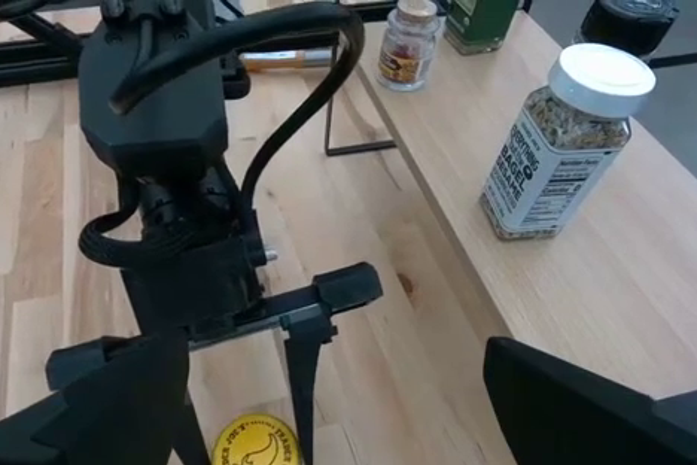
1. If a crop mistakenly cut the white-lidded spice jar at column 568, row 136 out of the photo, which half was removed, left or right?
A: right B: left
A: right
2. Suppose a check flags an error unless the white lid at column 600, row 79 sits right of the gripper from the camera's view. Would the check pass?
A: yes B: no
A: yes
